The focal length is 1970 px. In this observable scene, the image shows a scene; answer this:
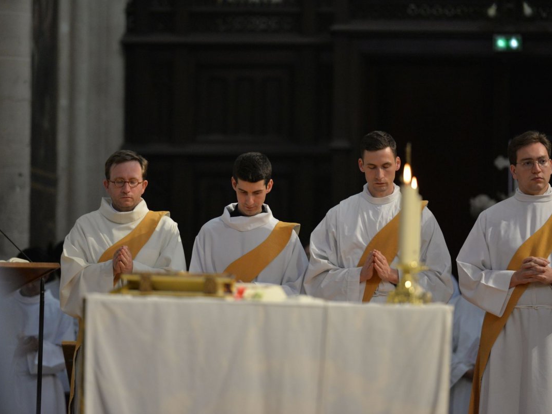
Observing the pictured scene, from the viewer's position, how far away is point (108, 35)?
2051 cm

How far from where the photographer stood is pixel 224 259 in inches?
438

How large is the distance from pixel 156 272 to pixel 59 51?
11.2 m

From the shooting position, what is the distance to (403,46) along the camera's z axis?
63.9 feet

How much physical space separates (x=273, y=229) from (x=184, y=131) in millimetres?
9406

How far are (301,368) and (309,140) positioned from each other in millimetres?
13093

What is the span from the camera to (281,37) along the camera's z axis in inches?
793

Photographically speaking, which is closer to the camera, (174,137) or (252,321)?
(252,321)

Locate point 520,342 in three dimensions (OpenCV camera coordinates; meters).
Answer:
(1.31, 0.73, 10.58)

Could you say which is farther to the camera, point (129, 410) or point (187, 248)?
point (187, 248)

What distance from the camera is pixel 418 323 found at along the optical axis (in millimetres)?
7217

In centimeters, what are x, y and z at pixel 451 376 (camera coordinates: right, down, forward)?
(126, 121, 1415)

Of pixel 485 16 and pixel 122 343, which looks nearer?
pixel 122 343

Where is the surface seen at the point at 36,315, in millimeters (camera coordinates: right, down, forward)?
(-1871, 850, 15444)

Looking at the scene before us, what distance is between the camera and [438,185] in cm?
1970

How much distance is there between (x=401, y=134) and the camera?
19.9m

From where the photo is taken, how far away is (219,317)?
23.6 feet

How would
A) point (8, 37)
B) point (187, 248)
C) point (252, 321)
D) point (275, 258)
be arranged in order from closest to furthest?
point (252, 321) → point (275, 258) → point (8, 37) → point (187, 248)

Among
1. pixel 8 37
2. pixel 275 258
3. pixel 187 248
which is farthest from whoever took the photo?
pixel 187 248

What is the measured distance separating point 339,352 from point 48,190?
475 inches

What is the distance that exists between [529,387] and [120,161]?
2.58 metres

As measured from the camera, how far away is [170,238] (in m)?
11.2

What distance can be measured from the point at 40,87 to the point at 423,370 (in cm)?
1164
